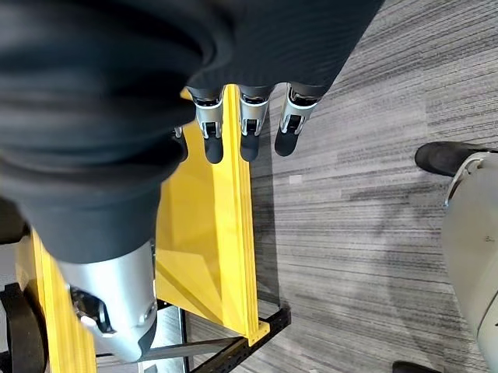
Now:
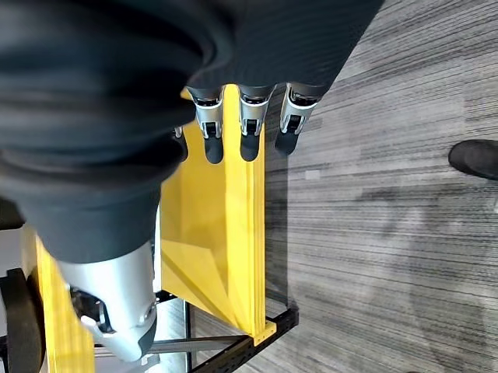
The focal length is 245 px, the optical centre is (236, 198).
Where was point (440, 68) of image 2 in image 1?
[403, 79]
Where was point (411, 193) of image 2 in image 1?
[384, 193]
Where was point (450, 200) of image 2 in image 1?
[419, 197]
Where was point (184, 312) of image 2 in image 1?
[179, 321]
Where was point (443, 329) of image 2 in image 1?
[423, 318]
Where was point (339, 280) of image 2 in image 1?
[326, 277]
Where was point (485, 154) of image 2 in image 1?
[447, 154]
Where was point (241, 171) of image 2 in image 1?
[228, 179]
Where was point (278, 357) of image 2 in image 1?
[273, 357]
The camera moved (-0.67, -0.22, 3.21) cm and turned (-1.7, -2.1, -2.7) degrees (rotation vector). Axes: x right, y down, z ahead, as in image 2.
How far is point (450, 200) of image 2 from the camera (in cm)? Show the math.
Match in image 1: (419, 197)
Lens distortion: small
Without the rotation = (419, 197) rotated by (1.7, 2.1, 2.7) degrees = (433, 199)
Disparity in x = 433 - 450 = -17 px
Pixels from centre = 433 - 236 = 197 px
Depth = (focal length * move right - pixels from centre * move ahead) / disparity = (245 * (-0.67) - 197 * 3.21) / (-17) = (-164.15 - 632.37) / (-17) = -796.52 / (-17) = 46.9 cm
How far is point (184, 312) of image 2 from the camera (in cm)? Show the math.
Match in image 1: (179, 321)
Lens distortion: small
Without the rotation = (179, 321) rotated by (1.7, 2.1, 2.7) degrees = (184, 309)
Disparity in y = 309 - 312 = -3 px, too small to triangulate
Depth by eye ≈ 105.5 cm
